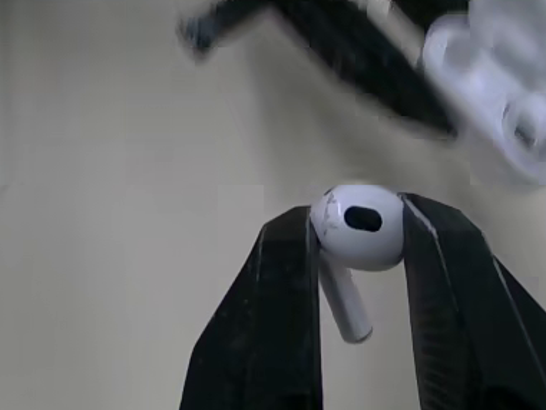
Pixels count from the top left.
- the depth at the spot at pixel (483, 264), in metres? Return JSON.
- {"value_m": 0.071}
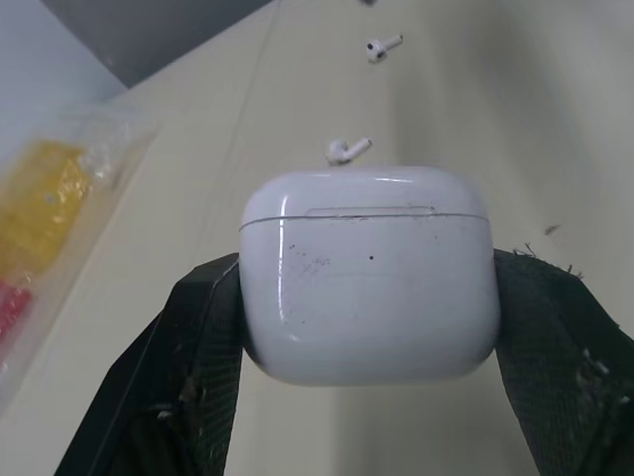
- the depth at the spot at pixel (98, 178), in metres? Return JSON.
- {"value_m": 0.490}
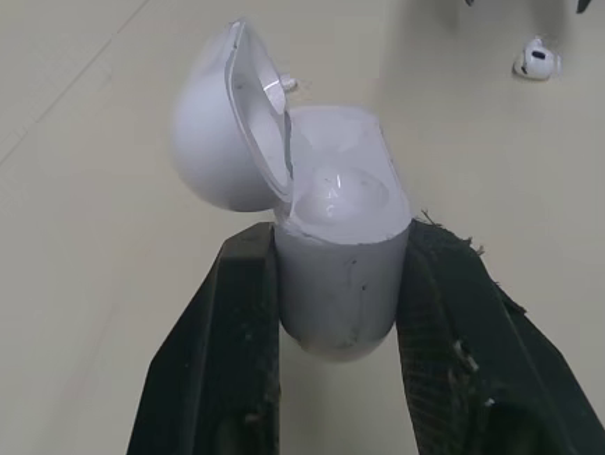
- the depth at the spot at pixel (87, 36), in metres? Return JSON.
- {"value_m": 0.353}
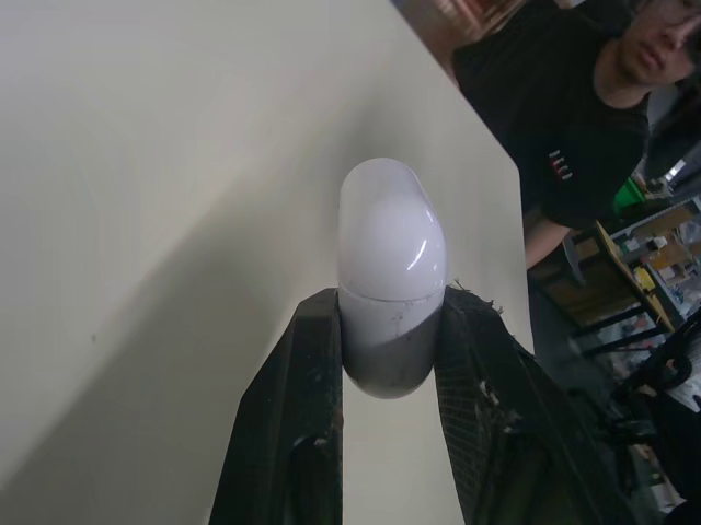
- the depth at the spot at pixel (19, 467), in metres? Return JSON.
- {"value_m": 0.085}
